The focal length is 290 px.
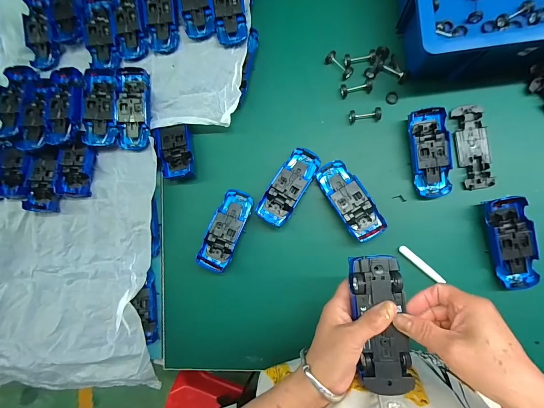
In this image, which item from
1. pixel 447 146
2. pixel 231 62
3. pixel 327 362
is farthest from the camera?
pixel 231 62

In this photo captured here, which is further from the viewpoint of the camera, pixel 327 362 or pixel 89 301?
pixel 89 301

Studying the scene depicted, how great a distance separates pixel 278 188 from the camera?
1.522 ft

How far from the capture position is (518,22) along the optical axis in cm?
46.6

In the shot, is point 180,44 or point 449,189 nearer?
point 449,189

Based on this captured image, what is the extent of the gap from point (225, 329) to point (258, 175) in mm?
274

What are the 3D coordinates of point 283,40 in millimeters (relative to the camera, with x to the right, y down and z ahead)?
(20, -286, 515)

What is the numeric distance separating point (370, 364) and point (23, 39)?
0.790m

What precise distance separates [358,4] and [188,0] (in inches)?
11.44

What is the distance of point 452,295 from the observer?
0.897ft

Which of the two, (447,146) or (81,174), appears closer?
(447,146)

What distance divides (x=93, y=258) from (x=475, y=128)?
25.89 inches

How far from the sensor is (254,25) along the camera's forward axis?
510 millimetres

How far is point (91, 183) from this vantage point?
0.506m

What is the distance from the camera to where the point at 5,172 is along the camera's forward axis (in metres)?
0.523

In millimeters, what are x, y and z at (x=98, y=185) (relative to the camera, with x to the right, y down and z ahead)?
(-295, -31, 501)

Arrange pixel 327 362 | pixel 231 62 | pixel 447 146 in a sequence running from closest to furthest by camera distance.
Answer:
1. pixel 327 362
2. pixel 447 146
3. pixel 231 62

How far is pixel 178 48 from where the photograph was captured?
0.509m

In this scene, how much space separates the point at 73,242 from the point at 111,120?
22.3 centimetres

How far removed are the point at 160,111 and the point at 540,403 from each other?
0.567m

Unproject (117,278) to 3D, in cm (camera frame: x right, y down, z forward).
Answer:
(-25.7, 12.3, 48.9)

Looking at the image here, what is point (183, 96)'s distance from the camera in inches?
19.35

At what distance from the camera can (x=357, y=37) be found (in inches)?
19.56
